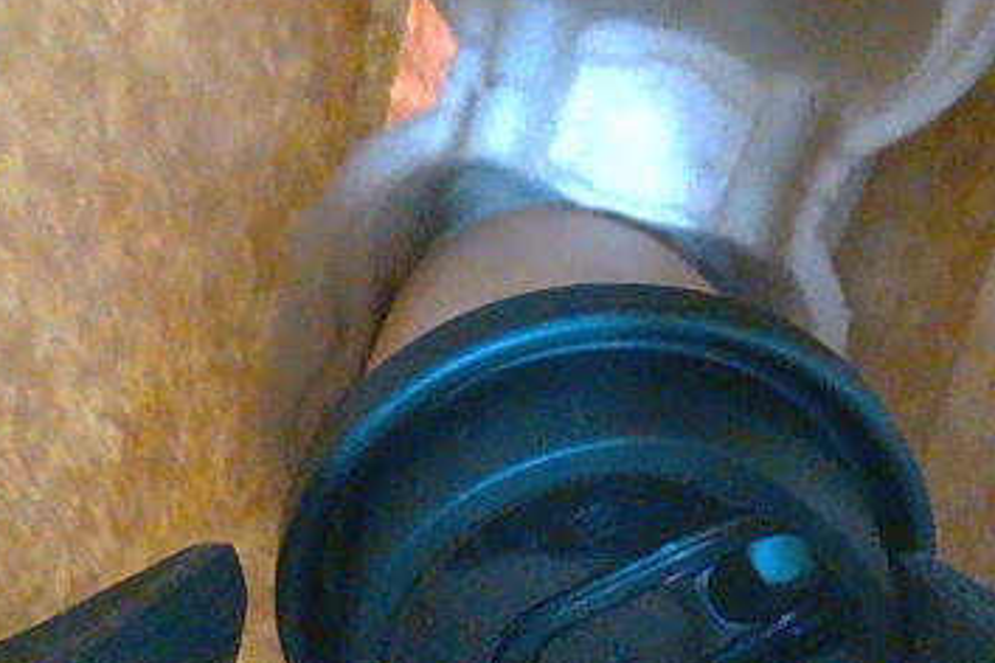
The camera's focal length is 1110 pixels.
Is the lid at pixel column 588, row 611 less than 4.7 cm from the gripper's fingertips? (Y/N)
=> Y.
